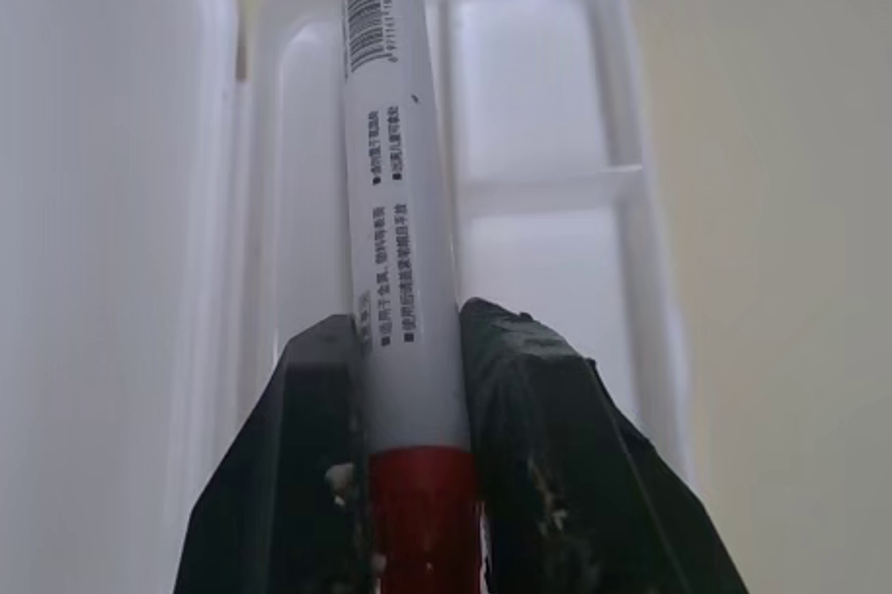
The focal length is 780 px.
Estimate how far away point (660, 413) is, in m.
0.16
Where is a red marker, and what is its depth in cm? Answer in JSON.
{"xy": [426, 509], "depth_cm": 8.2}
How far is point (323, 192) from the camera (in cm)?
18.9
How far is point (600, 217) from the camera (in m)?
0.17
